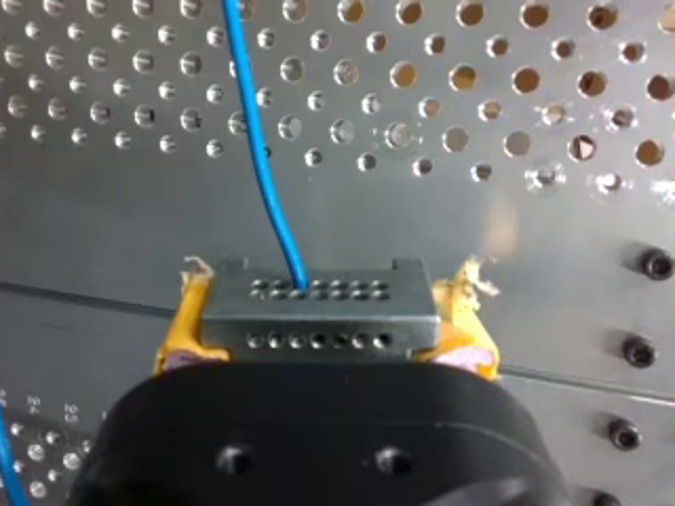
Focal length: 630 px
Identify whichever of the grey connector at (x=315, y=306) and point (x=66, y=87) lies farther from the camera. Point (x=66, y=87)
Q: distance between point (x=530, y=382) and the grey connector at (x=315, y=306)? 14.1 centimeters
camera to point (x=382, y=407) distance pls 8.1 centimeters
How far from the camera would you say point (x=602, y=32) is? 20.1 centimeters
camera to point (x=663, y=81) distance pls 20.0 centimeters
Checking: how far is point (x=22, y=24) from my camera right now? 25.2 centimeters
